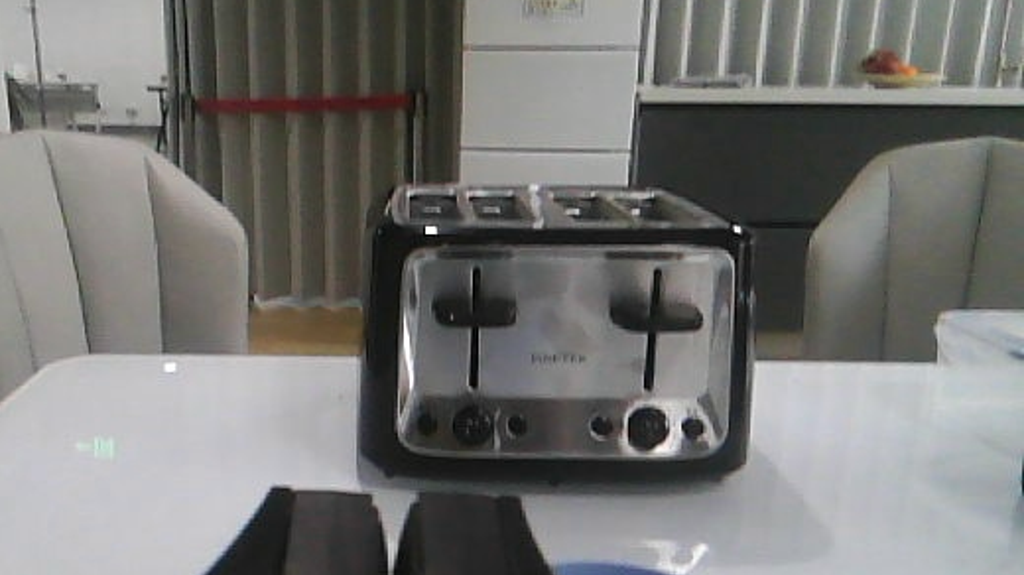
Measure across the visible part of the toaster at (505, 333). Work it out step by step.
Actual size ≈ 25.1 cm
Endpoints: (365, 333), (751, 333)
Size in the image = 751 − 365 = 386 px
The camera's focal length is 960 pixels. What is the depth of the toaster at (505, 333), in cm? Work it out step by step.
Depth = focal length × actual size / size in the image = 960 × 25.1 / 386 = 62.4 cm
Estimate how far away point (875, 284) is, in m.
1.66
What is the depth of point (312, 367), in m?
0.91
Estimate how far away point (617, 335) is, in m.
0.62
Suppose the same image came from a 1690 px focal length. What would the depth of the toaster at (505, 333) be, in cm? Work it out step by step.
Depth = focal length × actual size / size in the image = 1690 × 25.1 / 386 = 109.9 cm
